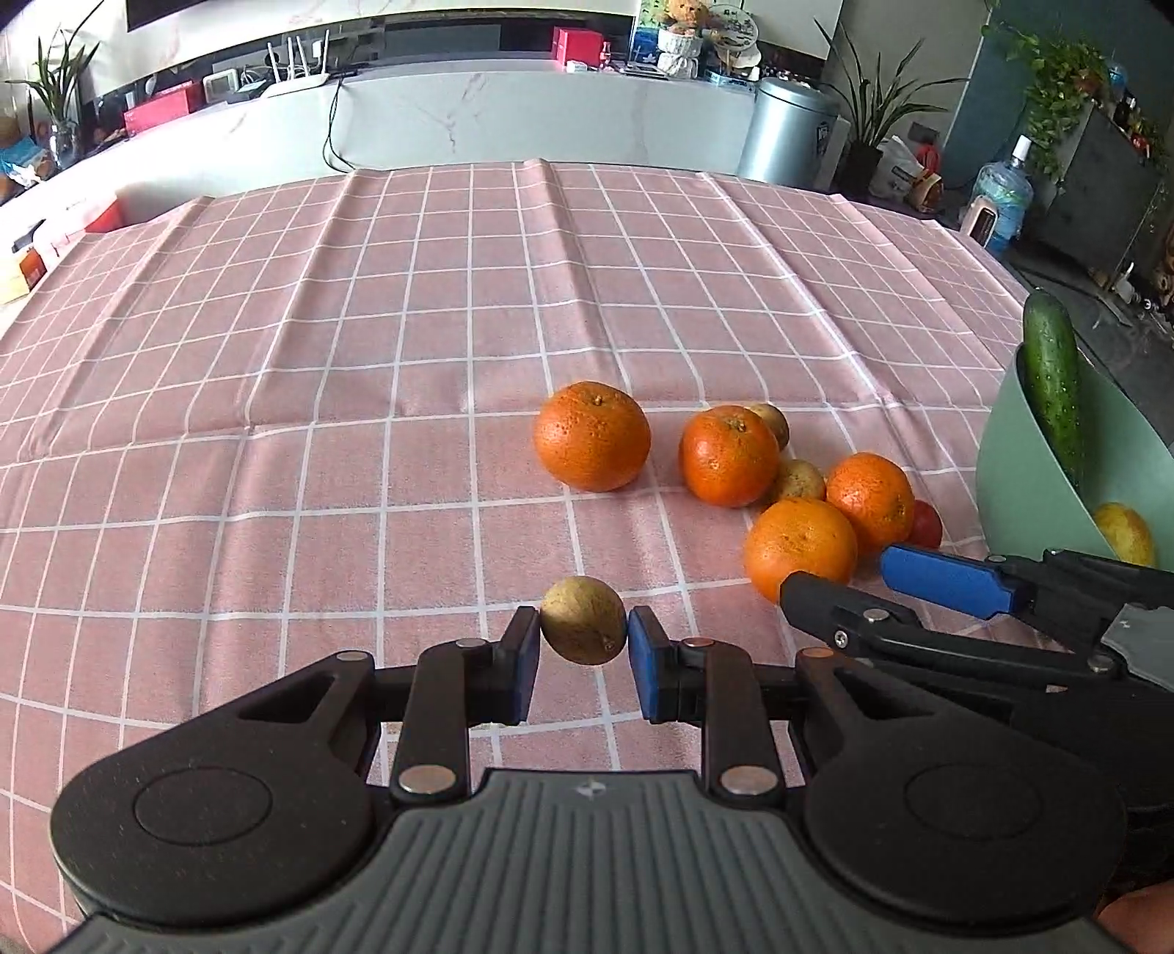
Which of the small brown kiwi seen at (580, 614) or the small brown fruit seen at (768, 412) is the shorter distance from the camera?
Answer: the small brown kiwi
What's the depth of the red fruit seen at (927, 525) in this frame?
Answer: ~21.8 centimeters
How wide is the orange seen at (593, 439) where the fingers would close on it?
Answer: ~4.6 centimeters
